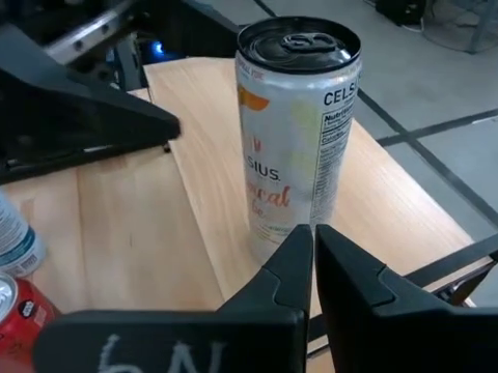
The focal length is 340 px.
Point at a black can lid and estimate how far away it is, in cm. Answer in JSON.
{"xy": [292, 45], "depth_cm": 14.7}
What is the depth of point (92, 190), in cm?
47.8
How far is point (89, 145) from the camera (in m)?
0.160
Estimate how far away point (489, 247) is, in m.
0.223
